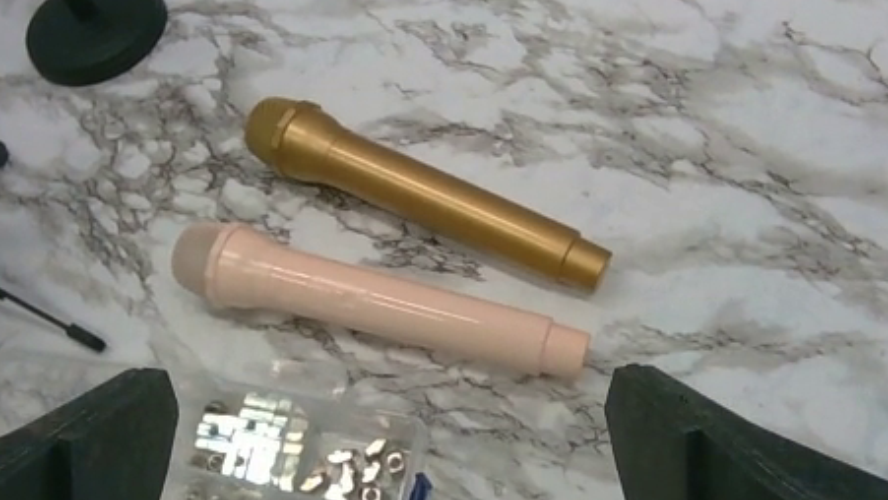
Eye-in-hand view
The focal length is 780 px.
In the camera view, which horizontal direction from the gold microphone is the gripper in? right
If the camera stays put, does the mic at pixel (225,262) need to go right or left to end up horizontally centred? right
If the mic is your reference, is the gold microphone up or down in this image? up
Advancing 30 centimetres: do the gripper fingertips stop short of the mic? no
